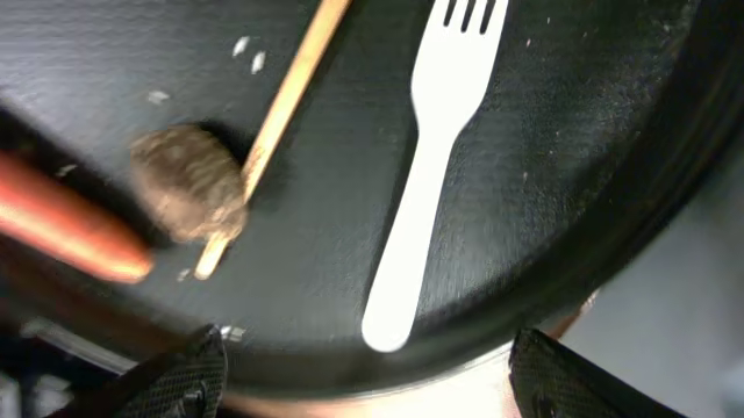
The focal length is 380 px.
the orange carrot at (50,218) side relative to gripper (left/right):
left
depth at the orange carrot at (50,218):
16.9 centimetres
